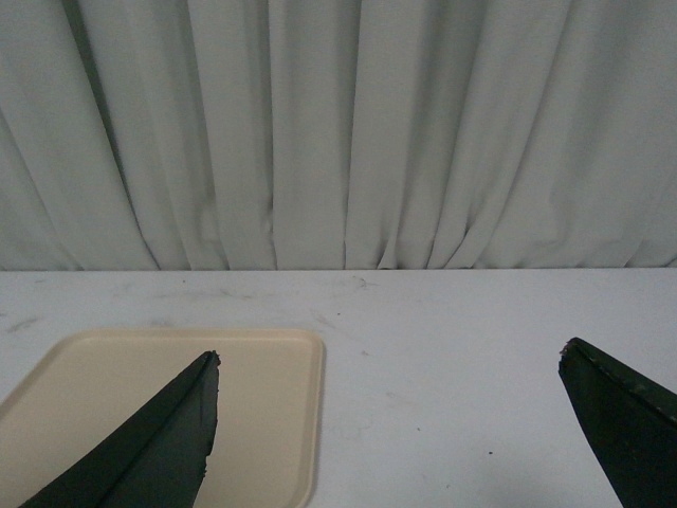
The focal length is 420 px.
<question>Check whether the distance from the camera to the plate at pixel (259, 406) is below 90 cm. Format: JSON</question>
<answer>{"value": true}</answer>
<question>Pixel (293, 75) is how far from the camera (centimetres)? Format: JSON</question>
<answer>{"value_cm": 45.7}</answer>
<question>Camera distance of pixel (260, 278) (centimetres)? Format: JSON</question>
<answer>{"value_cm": 61.4}</answer>
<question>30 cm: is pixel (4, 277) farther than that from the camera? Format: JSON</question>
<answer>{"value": true}</answer>
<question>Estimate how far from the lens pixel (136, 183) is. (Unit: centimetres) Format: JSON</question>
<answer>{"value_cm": 53.9}</answer>
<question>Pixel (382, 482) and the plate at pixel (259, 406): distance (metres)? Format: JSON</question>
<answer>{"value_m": 0.136}</answer>
